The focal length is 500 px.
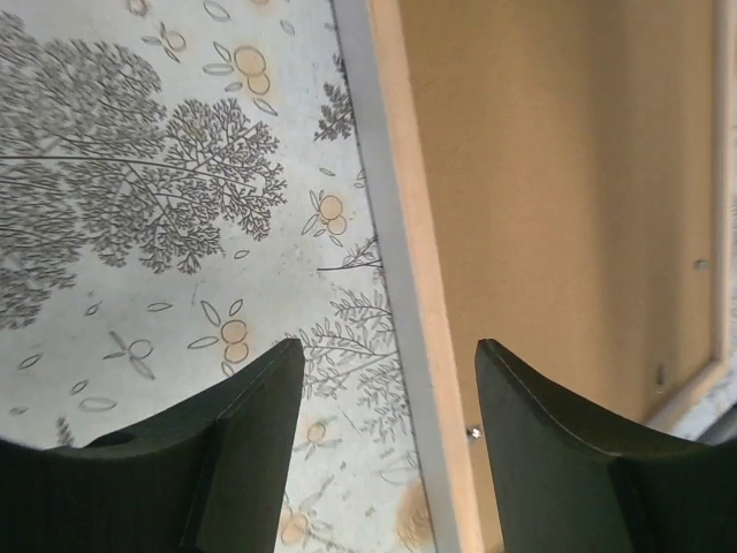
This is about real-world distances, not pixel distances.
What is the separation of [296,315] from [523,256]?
0.131 m

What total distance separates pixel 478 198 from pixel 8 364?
192 mm

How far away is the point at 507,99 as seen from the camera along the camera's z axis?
0.787 ft

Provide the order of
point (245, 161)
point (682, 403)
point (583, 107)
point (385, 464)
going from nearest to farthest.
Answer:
point (245, 161) → point (385, 464) → point (583, 107) → point (682, 403)

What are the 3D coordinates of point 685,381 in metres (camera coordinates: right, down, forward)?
(0.267, 0.089, 0.397)

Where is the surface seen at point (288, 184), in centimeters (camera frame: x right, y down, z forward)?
(-3.0, -3.5, 19.0)

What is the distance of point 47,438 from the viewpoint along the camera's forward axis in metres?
0.155

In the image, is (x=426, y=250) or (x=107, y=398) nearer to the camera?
(x=107, y=398)

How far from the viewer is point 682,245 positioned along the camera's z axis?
361 mm

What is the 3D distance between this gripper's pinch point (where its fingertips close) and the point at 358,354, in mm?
70

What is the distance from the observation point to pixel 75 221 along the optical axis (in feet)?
0.502

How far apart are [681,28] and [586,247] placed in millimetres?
177

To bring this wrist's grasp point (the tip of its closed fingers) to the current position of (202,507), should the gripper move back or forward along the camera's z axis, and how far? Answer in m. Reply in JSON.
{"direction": "back", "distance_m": 0.076}

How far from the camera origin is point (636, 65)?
0.980 feet

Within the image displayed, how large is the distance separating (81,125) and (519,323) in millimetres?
216

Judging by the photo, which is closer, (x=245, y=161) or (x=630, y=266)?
(x=245, y=161)

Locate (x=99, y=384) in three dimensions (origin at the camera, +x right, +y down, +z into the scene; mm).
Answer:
(-85, 34, 162)

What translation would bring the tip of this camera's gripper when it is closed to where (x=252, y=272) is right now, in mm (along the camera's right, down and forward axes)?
(-49, -22, 37)

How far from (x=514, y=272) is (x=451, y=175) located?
0.068 metres

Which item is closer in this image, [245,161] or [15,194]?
[15,194]

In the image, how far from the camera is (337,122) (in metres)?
0.198

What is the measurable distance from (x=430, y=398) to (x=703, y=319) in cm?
31.3

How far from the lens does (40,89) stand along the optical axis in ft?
0.475

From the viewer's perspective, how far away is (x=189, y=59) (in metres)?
0.165

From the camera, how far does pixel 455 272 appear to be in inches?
9.31

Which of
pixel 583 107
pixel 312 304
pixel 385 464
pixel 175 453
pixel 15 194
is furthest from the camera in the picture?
pixel 583 107

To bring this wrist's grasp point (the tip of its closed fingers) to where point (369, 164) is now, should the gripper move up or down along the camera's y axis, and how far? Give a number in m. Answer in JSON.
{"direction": "up", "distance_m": 0.066}
